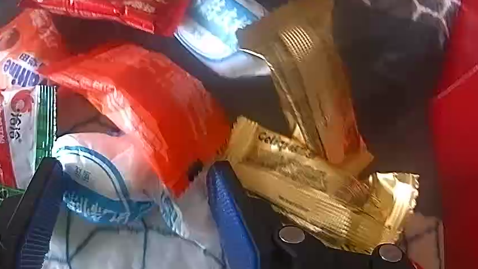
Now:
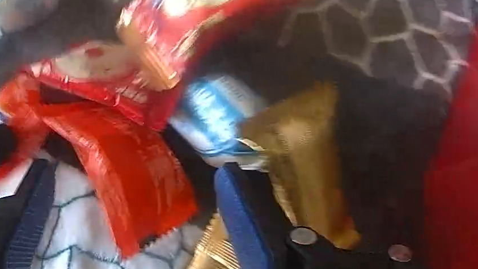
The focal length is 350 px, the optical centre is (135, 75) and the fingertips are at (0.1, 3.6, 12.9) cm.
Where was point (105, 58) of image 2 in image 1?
out of view
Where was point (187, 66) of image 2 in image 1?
out of view
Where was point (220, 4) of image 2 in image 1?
out of view
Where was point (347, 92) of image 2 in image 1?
[347, 16]
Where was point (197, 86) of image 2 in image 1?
out of view
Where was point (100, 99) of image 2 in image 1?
[108, 14]
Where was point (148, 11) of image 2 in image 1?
out of view
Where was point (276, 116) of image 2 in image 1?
[281, 20]
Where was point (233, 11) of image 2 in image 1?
out of view
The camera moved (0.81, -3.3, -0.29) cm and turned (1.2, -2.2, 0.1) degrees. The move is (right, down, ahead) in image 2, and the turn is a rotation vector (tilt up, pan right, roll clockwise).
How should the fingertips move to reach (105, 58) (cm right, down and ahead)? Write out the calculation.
Match in image 1: out of view, so can't triangulate
Estimated depth: about 16.1 cm
Right of the camera = (x - centre x) * depth / focal length = (105 - 135) * 16.1 / 350 = -1.4 cm
Down from the camera = (y - centre y) * depth / focal length = (58 - 75) * 16.1 / 350 = -0.8 cm
Offset = (right, down, depth) - fingertips = (-1.4, -0.8, 16.1) - (0.1, 3.6, 12.9) = (-1.5, -4.4, 3.2) cm
Would closing now pinch that exact spot? no
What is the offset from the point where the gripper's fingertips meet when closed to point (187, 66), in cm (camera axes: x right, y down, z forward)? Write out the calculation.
Match in image 1: out of view, so can't triangulate
Estimated depth: about 14.0 cm
Right of the camera = (x - centre x) * depth / focal length = (187 - 135) * 14.0 / 350 = 2.1 cm
Down from the camera = (y - centre y) * depth / focal length = (66 - 75) * 14.0 / 350 = -0.4 cm
Offset = (right, down, depth) - fingertips = (2.1, -0.4, 14.0) - (0.1, 3.6, 12.9) = (2.0, -4.0, 1.1) cm
Would closing now pinch that exact spot? no
